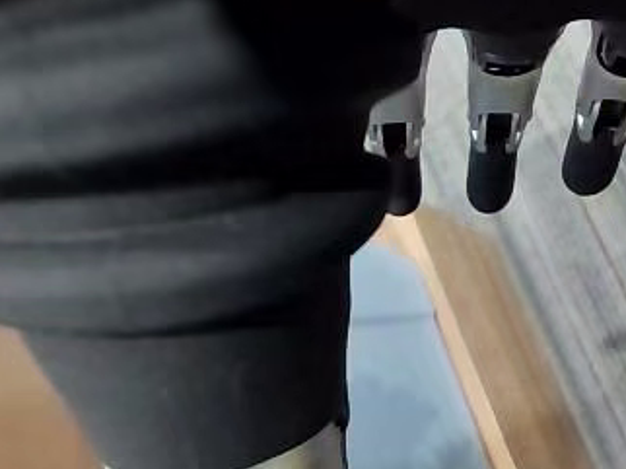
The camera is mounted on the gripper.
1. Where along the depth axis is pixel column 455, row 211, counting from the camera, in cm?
67.6 cm
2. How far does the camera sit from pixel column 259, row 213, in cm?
6.6 cm
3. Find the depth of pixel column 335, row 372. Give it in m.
0.078 m
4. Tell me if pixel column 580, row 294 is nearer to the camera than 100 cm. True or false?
true
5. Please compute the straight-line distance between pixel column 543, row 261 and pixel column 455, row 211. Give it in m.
0.120 m
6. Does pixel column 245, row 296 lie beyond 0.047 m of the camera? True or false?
true
